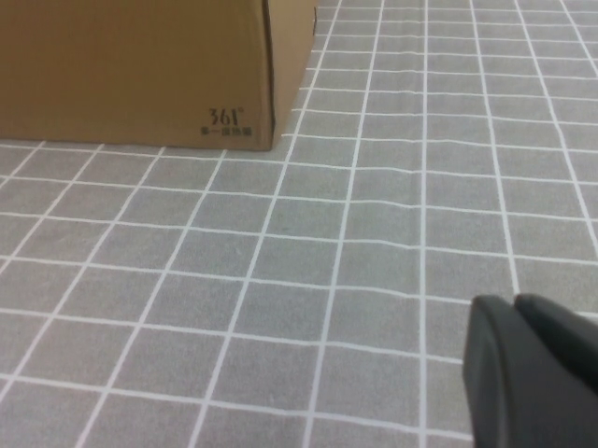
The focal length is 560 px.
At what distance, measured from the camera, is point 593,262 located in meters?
0.315

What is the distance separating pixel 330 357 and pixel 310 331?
0.062ft

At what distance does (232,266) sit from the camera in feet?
1.064

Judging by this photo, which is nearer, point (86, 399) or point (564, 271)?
point (86, 399)

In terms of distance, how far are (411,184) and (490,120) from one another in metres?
0.107

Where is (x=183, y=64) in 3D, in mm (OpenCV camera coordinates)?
(-71, -111, 375)

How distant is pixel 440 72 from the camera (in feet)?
1.655

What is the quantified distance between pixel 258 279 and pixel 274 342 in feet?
0.149

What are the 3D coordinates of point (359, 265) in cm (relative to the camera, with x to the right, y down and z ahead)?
(3.9, 2.0, 32.0)

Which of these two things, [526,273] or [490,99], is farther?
[490,99]

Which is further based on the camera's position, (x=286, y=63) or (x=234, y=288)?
(x=286, y=63)

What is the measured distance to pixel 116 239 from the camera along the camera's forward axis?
0.347 metres

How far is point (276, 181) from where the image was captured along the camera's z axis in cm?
38.7

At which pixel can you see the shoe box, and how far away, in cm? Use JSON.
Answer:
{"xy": [140, 65], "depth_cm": 37.9}

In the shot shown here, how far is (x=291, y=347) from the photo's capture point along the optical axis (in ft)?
0.912

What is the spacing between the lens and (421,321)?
287 millimetres

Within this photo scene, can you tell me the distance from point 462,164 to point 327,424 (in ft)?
0.730

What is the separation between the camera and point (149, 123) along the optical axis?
0.412 m
